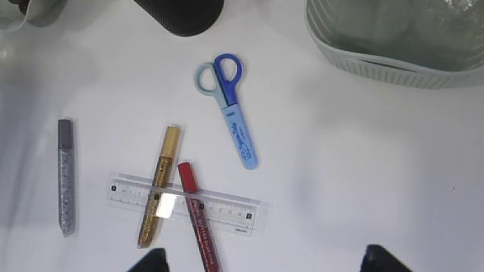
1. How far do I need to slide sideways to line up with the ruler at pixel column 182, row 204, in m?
For the fingers to line up with the ruler at pixel column 182, row 204, the hand should shift 0.078 meters to the left.
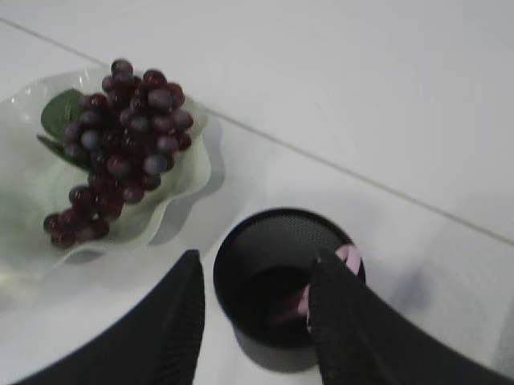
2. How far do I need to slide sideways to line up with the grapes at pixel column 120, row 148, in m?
For the fingers to line up with the grapes at pixel column 120, row 148, the hand should shift 0.100 meters to the left.
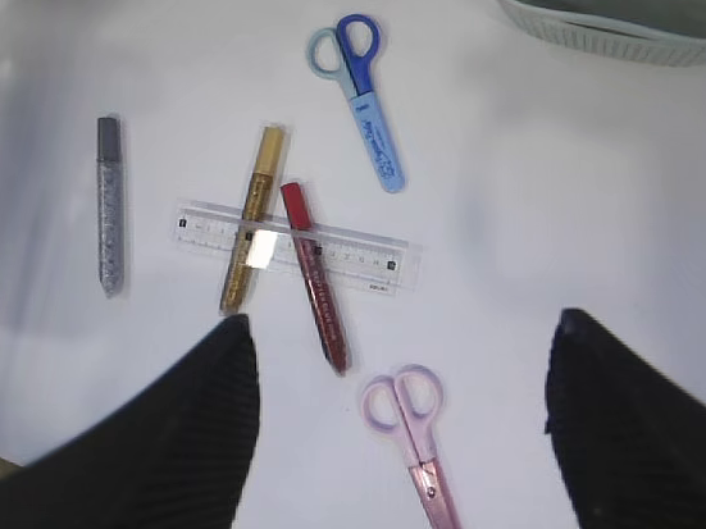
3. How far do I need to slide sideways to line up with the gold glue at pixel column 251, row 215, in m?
For the fingers to line up with the gold glue at pixel column 251, row 215, the hand should shift 0.094 meters to the left.
